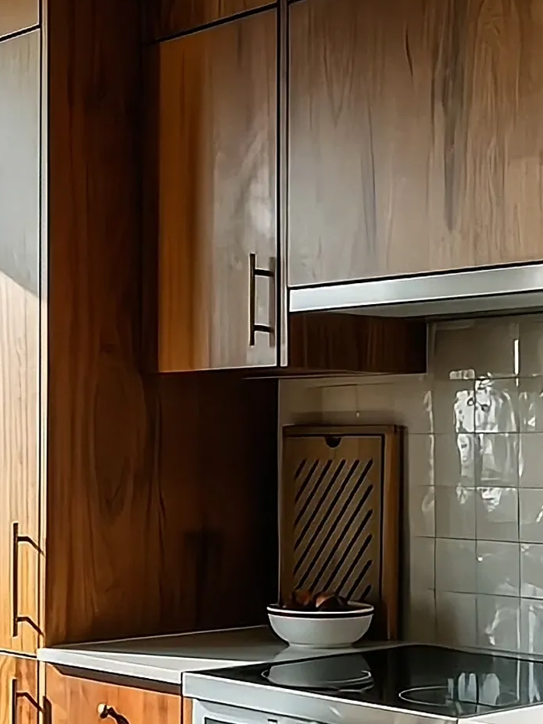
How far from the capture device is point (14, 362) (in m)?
3.13

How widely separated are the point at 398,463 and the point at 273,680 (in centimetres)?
73

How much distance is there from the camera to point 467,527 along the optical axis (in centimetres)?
307

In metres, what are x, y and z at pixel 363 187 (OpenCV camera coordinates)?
(0.17, -0.32, 2.78)

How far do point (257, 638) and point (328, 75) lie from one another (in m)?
1.20

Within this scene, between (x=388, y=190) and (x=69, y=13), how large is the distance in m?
0.87

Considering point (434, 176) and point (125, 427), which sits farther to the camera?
point (125, 427)

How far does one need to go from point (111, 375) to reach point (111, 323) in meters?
0.11

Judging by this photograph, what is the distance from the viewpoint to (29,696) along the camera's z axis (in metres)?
3.05

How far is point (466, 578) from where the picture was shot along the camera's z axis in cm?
306

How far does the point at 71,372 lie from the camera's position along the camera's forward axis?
309 centimetres

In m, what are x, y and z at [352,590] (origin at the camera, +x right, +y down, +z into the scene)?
(0.18, 0.51, 3.27)

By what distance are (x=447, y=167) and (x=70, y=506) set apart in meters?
1.06

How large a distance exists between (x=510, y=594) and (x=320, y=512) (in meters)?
0.54

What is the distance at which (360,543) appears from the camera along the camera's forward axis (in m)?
3.26

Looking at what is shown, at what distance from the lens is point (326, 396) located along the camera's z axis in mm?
3400

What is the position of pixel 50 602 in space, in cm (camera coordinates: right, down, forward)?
(-46, 49, 302)

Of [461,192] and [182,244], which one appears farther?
[182,244]

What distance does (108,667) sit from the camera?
9.37 feet

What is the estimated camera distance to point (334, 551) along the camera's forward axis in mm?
3310

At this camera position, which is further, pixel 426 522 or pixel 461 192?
pixel 426 522
